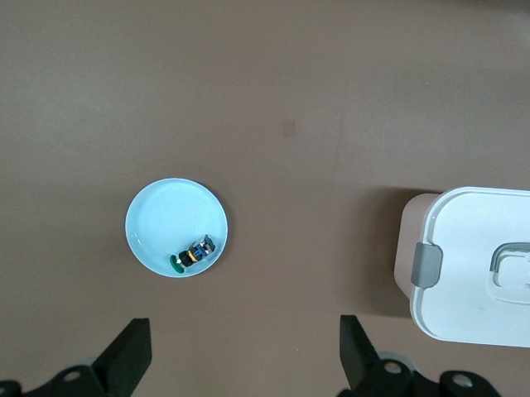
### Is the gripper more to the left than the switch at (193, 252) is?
No.

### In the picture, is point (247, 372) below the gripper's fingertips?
Yes.

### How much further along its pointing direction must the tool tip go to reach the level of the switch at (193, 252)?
It's 40.0 centimeters.

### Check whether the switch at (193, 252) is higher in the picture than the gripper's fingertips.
Yes.

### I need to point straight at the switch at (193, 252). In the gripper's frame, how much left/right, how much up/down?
Shift 12.2 centimeters to the left and 6.3 centimeters down.

